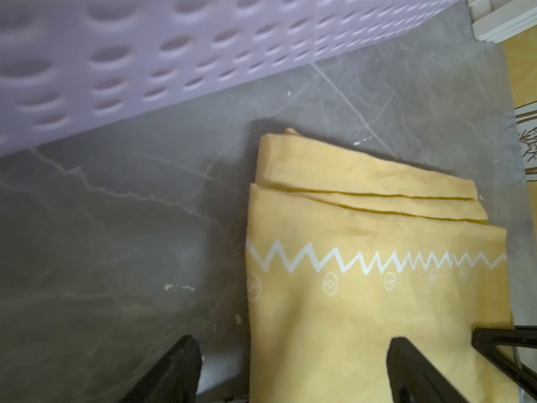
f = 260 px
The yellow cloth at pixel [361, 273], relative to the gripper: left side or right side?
Right
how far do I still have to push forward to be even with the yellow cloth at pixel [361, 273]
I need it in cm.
Around 5.5 cm
